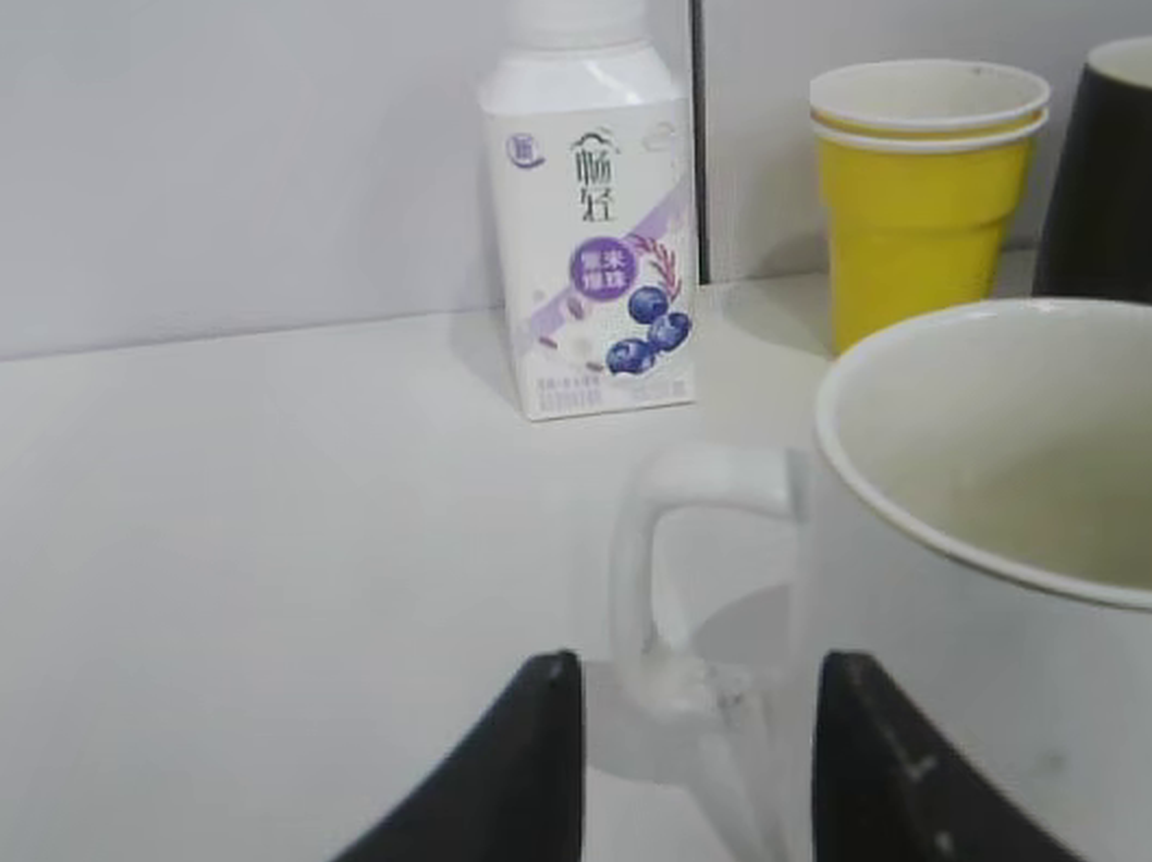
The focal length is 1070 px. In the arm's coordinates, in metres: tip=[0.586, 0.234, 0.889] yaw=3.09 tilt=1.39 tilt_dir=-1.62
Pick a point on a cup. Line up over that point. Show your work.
Cup: pixel (1109, 612)
Where the gripper would land: below the picture
Error right in the picture ≈ 0.044 m
Error up in the picture ≈ 0.005 m
Picture right, in the arm's axes = (cos(yaw), sin(yaw)) = (cos(3.09), sin(3.09)) = (-0.999, 0.052)
Picture up, in the arm's axes = (-sin(yaw), cos(yaw)) = (-0.052, -0.999)
Move = error right × picture right + error up × picture up = 0.044 × (-0.999, 0.052) + 0.005 × (-0.052, -0.999) = (-0.044, -0.003) m
Goal = tip + move = (0.586, 0.234) + (-0.044, -0.003) = (0.542, 0.231) m
Length of the move = √((-0.044)² + (-0.003)²) = 0.044 m
Lined up before moving (within 0.02 m)? 0.044 ≥ 0.02, so no
